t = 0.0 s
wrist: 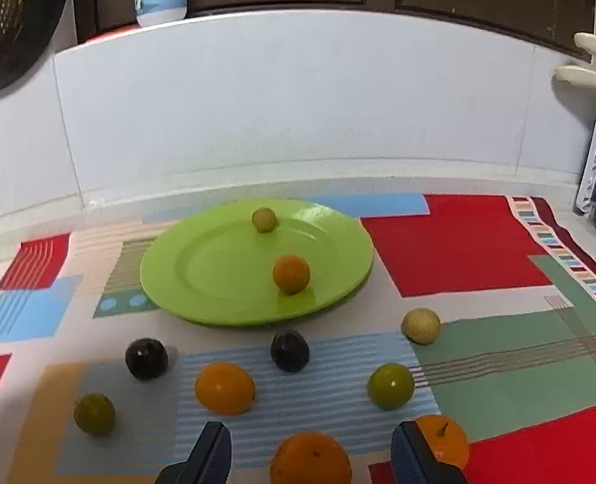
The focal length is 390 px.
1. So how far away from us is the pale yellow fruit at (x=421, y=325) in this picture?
259 mm
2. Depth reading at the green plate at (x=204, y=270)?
357 mm
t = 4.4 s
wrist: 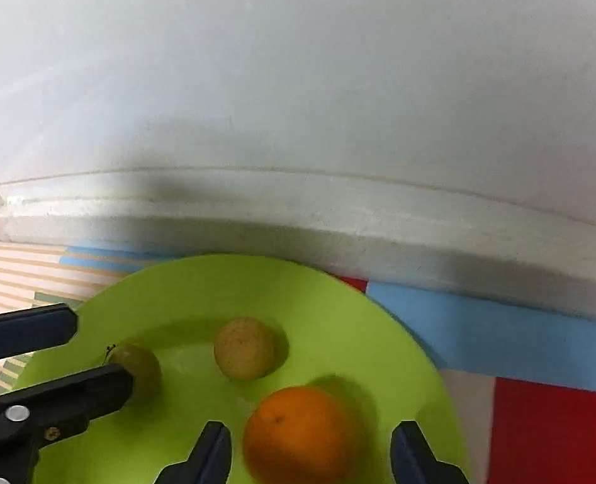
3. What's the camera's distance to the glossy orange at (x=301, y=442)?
108 mm
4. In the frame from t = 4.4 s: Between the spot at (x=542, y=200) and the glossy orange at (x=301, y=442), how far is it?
133 mm
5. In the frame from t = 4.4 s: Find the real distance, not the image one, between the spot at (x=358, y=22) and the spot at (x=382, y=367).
127 mm
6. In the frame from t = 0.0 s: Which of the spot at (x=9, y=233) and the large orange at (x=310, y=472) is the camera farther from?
The spot at (x=9, y=233)
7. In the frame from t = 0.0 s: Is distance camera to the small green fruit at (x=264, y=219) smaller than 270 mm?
No
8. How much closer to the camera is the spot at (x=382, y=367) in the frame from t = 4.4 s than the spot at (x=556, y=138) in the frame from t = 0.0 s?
322 mm
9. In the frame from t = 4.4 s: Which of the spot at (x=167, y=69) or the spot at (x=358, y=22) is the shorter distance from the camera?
The spot at (x=358, y=22)
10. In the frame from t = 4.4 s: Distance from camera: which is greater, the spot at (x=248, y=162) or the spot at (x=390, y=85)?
The spot at (x=248, y=162)
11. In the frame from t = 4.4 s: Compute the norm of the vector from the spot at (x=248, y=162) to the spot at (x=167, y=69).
56 mm
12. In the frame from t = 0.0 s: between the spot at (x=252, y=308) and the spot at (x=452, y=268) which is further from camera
The spot at (x=452, y=268)
